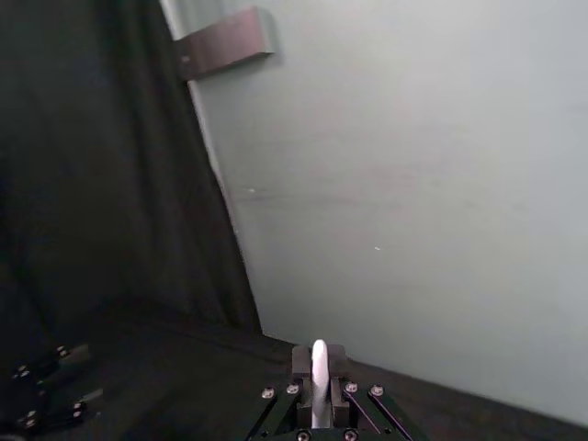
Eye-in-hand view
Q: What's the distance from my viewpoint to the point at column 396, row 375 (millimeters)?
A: Its depth is about 472 mm.
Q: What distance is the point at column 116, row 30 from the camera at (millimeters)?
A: Close to 824 mm.
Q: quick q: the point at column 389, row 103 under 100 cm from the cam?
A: yes
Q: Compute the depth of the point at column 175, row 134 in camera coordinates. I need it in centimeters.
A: It's about 90.9 cm away.
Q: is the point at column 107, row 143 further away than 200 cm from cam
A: no
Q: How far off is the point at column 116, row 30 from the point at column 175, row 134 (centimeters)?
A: The distance is about 26.0 cm.
